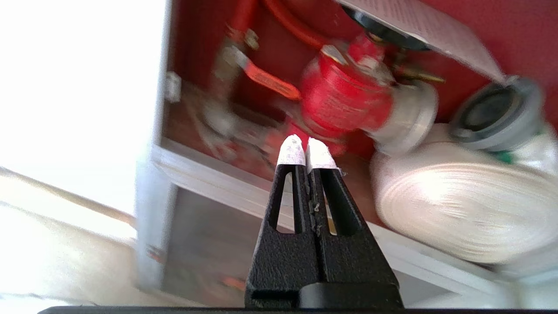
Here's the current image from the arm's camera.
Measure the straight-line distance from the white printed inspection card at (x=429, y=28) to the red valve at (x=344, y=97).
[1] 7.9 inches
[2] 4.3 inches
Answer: 2
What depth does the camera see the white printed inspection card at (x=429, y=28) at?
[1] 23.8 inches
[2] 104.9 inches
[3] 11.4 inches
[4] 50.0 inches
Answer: 3
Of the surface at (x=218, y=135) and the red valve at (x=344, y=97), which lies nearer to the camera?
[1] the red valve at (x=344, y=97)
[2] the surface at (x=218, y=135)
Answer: 1
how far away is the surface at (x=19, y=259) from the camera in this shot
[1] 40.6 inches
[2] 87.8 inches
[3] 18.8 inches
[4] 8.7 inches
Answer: 1
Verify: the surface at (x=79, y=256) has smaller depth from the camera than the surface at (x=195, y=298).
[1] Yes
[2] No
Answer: 2
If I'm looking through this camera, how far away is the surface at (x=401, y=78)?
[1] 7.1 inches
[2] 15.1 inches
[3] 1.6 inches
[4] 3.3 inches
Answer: 2
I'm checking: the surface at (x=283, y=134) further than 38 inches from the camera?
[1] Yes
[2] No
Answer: 2
